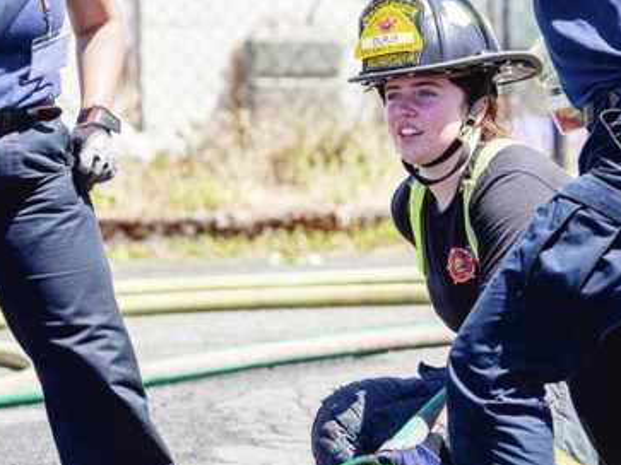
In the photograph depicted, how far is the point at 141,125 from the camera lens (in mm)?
25087

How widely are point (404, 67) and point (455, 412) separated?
982 mm

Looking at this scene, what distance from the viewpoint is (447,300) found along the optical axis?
29.9 feet

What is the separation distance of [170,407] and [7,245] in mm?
5183

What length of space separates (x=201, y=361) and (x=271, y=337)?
6.22ft

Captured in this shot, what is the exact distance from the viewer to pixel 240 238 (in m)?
21.1

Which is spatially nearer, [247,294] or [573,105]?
[573,105]

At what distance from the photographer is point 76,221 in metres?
9.32

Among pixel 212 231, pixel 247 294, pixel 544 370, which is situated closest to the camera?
pixel 544 370

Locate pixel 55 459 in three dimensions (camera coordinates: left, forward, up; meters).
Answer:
(0.73, 12.96, -0.65)

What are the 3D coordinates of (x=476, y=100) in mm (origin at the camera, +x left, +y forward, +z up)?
(-333, 9046, 266)

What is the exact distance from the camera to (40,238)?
9.16 m

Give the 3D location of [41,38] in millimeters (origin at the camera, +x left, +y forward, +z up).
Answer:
(555, 9339, 402)

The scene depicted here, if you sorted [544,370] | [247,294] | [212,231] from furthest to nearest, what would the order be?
1. [212,231]
2. [247,294]
3. [544,370]

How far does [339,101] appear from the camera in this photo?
79.6ft

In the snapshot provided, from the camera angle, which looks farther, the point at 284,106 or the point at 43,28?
the point at 284,106

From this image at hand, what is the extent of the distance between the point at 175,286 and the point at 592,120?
365 inches

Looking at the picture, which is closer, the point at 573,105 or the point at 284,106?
the point at 573,105

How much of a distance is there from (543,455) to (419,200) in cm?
126

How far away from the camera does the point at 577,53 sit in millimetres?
8389

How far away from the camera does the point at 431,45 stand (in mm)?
8877

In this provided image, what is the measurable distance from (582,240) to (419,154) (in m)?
1.00

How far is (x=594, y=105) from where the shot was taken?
8.41 meters
